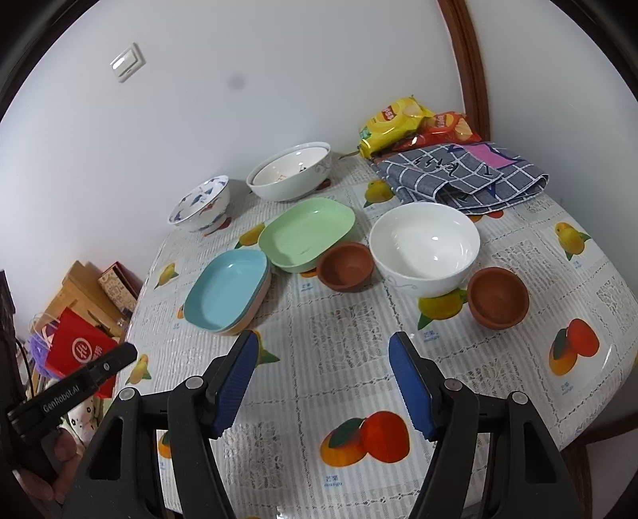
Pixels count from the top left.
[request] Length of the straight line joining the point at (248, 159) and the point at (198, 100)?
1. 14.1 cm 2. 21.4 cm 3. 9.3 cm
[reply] 2
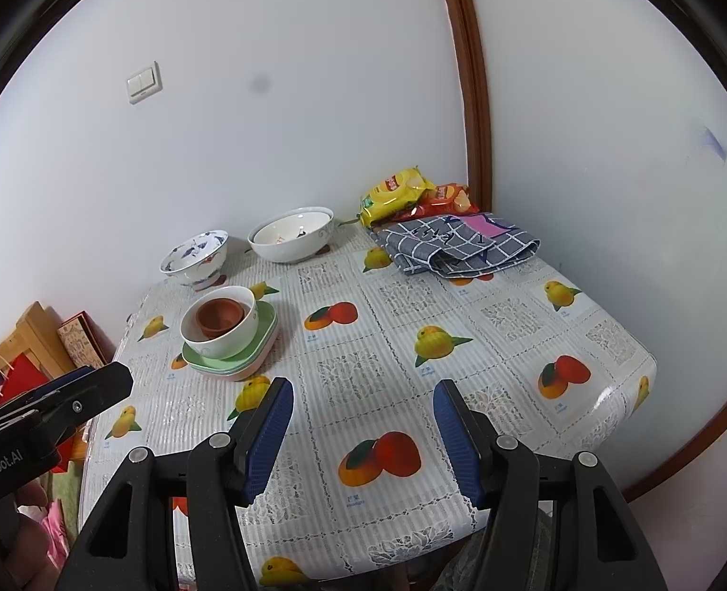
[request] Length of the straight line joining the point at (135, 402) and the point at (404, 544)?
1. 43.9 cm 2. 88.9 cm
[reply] 1
